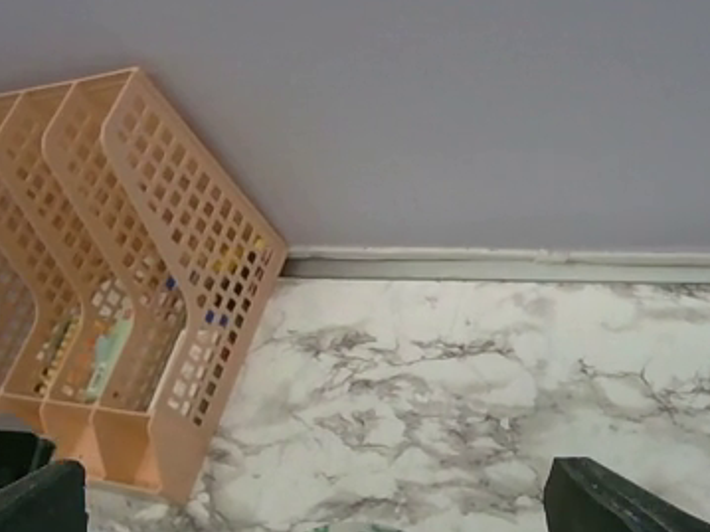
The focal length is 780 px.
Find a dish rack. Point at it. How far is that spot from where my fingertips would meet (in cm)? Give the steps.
Where the fingertips would meet: pixel (316, 469), depth ≈ 14.9 cm
Dish rack: pixel (121, 252), depth ≈ 78.9 cm
Forward = object depth - fingertip depth = 78.9 - 14.9 = 64.0 cm
Right of the fingertips ≈ -22.7 cm
Down from the fingertips ≈ -14.1 cm
Total distance = √(forward² + right² + down²) = √(64.0² + (-22.7)² + (-14.1)²) = 69.4 cm
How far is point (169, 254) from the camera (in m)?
0.74
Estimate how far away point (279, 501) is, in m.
0.74
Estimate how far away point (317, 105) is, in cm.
67.2
